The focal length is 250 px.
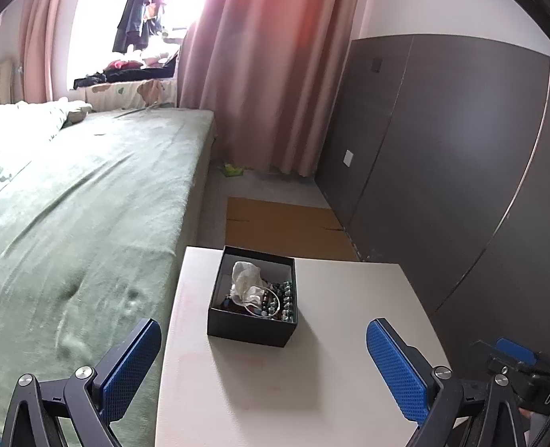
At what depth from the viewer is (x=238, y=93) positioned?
137.8 cm

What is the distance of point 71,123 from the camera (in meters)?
1.00

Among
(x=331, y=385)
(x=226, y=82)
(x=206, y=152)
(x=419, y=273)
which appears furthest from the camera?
(x=226, y=82)

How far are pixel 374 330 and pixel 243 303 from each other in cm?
21.5

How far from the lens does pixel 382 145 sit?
1.07m

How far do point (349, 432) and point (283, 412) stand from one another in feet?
0.28

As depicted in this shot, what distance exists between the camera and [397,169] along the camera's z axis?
960 millimetres

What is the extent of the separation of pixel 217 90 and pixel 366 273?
1434 millimetres

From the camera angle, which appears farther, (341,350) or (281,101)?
(281,101)

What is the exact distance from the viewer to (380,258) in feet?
3.37

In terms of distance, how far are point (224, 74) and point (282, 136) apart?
1.868ft

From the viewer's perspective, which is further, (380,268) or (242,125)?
(242,125)

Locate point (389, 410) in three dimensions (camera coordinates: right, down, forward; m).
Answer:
(0.154, 0.234, 0.223)

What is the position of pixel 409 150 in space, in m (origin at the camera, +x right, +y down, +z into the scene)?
(0.557, -0.315, 0.880)

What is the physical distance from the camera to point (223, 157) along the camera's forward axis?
1.65 meters

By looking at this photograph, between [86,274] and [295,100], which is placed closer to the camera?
[86,274]

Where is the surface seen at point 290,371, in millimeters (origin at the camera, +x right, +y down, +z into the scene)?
(21, 177, 257)

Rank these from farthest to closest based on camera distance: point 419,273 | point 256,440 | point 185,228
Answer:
point 419,273
point 185,228
point 256,440

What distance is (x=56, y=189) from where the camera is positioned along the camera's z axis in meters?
0.46

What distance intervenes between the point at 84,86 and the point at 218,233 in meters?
1.57

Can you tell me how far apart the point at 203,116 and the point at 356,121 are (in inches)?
34.28

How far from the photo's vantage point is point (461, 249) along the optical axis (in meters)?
0.60

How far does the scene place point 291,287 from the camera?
0.31 meters
